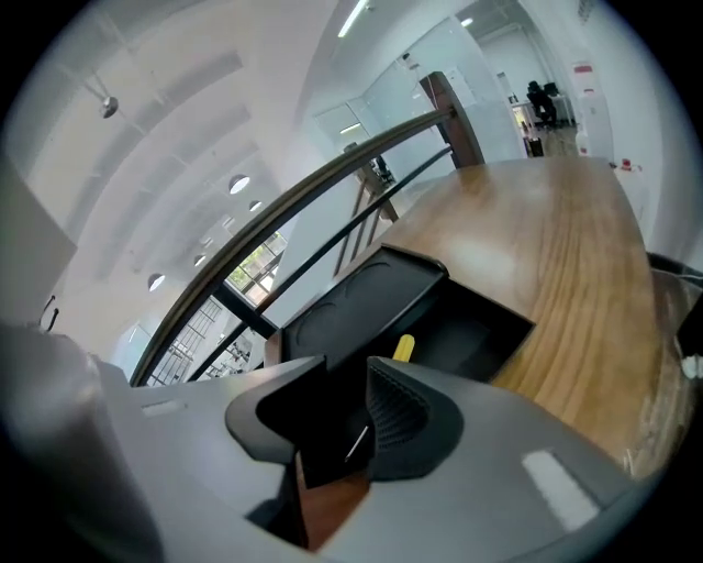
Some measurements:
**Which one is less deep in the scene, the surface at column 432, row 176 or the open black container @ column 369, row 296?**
The open black container @ column 369, row 296

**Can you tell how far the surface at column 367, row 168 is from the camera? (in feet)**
6.5 ft

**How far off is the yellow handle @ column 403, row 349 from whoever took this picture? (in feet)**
0.6 ft

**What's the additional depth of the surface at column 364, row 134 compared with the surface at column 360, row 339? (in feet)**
9.3 ft

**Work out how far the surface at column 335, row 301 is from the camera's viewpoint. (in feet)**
0.8 ft

